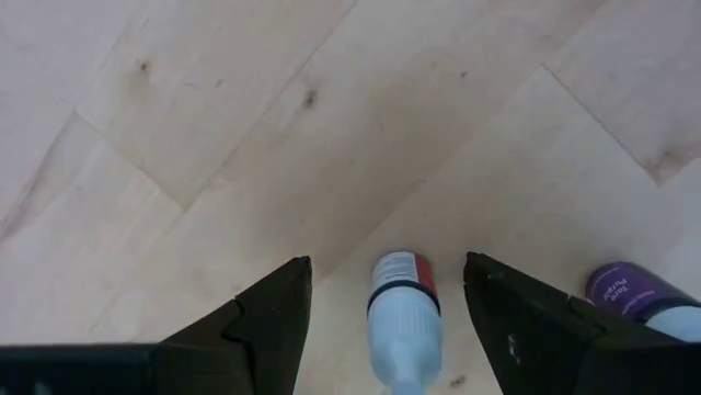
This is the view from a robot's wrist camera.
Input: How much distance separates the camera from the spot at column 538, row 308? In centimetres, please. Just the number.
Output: 7.0
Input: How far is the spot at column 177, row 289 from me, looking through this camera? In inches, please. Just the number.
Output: 5.3
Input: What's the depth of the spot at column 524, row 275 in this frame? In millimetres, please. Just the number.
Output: 87
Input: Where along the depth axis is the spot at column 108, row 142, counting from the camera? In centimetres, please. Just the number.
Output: 12.2
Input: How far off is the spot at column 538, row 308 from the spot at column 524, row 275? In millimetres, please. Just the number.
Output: 18
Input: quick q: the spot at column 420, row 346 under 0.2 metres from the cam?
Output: Yes
